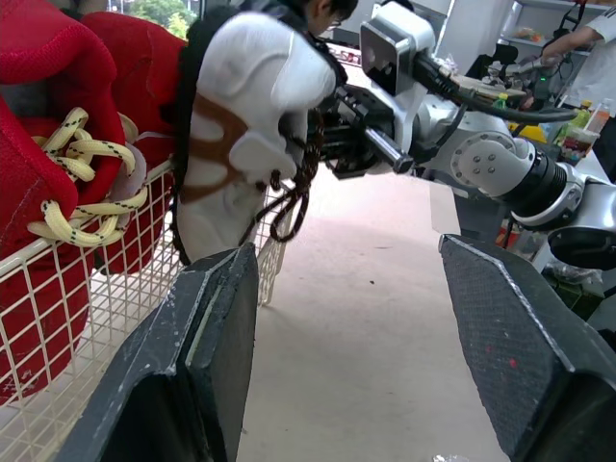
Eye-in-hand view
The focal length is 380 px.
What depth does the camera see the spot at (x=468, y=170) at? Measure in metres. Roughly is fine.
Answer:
Roughly 0.32 m.
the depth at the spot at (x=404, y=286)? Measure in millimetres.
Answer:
It's about 403 mm away.
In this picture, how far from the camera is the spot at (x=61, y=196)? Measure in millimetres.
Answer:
126 mm from the camera.
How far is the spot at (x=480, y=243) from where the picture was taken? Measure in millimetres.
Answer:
I'd estimate 90 mm.
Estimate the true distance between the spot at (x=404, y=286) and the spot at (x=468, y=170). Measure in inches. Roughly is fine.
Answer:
It's about 6 in.
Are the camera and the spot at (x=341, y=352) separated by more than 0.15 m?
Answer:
Yes.
